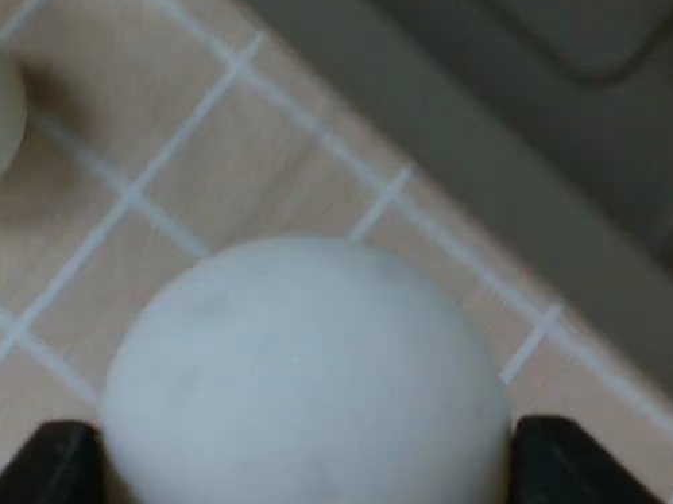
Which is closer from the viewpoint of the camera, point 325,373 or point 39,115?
point 325,373

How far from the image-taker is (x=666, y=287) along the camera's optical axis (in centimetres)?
20.3

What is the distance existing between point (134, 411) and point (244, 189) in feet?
0.581

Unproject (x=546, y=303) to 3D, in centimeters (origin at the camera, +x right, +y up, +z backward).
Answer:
(5.0, -1.2, -29.4)

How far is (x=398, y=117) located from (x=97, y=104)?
108mm

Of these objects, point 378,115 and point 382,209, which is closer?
point 378,115

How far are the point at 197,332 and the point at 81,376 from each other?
0.559 ft

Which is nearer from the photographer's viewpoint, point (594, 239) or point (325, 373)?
point (325, 373)

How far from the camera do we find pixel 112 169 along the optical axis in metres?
0.283

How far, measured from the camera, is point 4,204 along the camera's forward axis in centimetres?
27.9

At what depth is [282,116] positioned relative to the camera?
0.953ft

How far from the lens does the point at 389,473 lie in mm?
107

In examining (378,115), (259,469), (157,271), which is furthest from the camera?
(157,271)

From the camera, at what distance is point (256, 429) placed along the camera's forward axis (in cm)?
10.7

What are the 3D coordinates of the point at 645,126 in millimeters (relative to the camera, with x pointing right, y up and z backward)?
(74, 31, -300)

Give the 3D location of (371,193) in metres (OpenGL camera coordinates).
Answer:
(0.008, 0.014, -0.291)

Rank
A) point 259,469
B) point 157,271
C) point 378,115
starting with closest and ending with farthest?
point 259,469
point 378,115
point 157,271

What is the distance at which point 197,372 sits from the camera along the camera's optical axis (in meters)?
0.111

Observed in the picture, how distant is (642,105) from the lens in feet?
0.986

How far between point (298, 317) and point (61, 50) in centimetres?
19.1

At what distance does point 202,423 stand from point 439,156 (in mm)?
102

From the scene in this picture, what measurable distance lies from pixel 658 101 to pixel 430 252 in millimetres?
67

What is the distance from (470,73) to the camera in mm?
295
